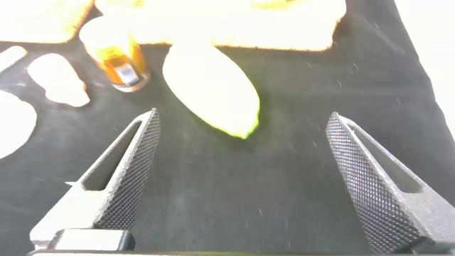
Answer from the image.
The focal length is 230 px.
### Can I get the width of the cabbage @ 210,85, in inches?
approximately 3.4 inches

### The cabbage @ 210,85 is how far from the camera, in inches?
approximately 11.8 inches

